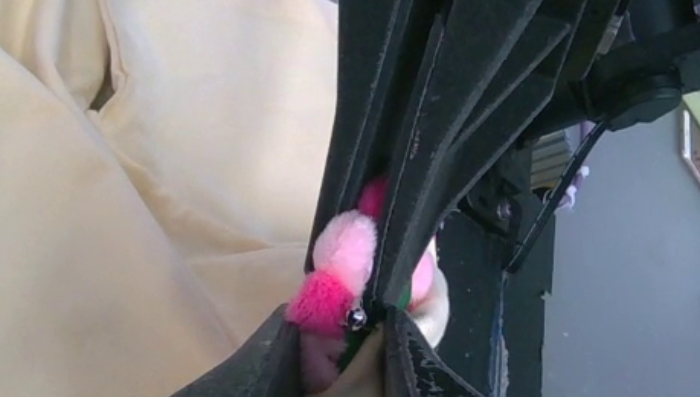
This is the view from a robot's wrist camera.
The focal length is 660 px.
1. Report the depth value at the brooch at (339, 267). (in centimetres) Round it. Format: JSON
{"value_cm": 13}
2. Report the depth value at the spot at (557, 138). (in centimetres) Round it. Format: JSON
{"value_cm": 49}
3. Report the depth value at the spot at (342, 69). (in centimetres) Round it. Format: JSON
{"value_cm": 13}
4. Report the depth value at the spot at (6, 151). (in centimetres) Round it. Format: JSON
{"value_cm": 22}
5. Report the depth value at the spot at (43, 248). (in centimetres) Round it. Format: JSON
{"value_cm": 23}
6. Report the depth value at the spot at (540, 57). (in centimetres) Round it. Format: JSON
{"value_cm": 15}
